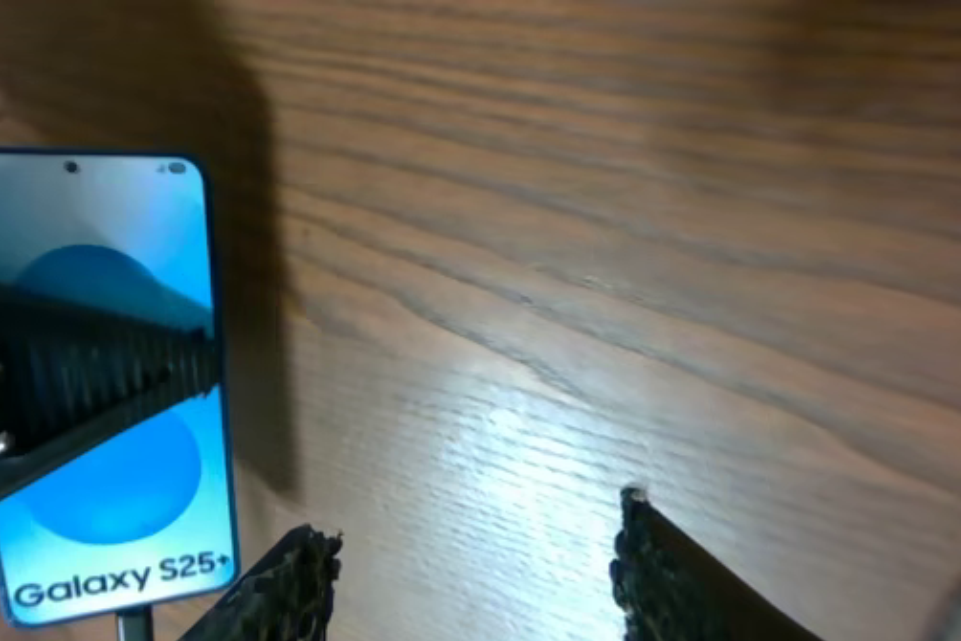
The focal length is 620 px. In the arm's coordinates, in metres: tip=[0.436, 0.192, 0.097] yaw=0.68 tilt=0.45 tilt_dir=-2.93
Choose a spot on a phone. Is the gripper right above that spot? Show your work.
Phone: pixel (73, 226)
Where the gripper would land: (594, 384)
Gap right in the image ≈ -0.142 m
Gap up in the image ≈ 0.048 m
Image right, in the arm's axes = (cos(yaw), sin(yaw)) = (cos(0.68), sin(0.68)) = (0.778, 0.629)
Image up, in the arm's axes = (-sin(yaw), cos(yaw)) = (-0.629, 0.778)
Move = gap right × image right + gap up × image up = -0.142 × (0.778, 0.629) + 0.048 × (-0.629, 0.778) = (-0.141, -0.052) m
Goal = tip + move = (0.436, 0.192) + (-0.141, -0.052) = (0.295, 0.140) m
Distance to move = √((-0.141)² + (-0.052)²) = 0.150 m
Lined up (within 0.02 m)? 0.150 ≥ 0.02, so no
